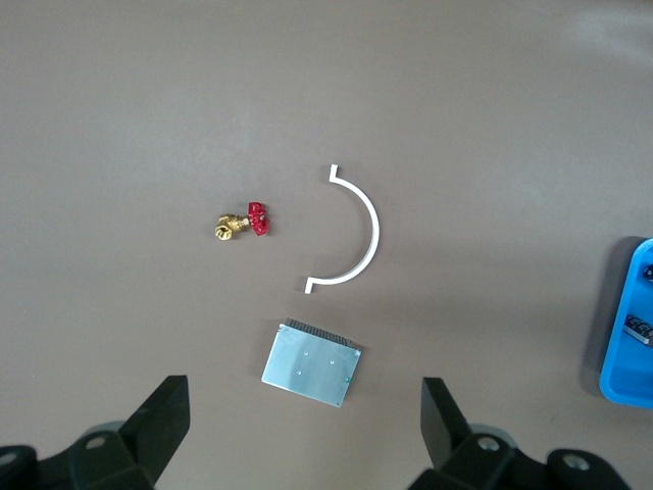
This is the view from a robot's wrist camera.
> what is distance of the grey metal box located at x=311, y=364 to the camera
In cm, please. Leave out the unit.
60.5
> Tell me the distance from the camera to point x=65, y=53. In cm, please. Leave out the unit.
58.8
> Need depth of point x=230, y=128 from the camera. In cm, please. Leave out the unit.
59.8
> Measure how far point x=230, y=128 and the grey metal box located at x=311, y=364 are from each other. In cm, please. Leave out the unit.
38.1
> Compute the depth of point x=268, y=325 in camera coordinates. In cm, please. Leave out the unit.
63.6
> Distance, point x=367, y=94 to point x=268, y=325 (cm)? Leave out the unit.
38.8
> How much distance separates the camera from point x=367, y=94 (cm)? Leave out the unit.
58.8
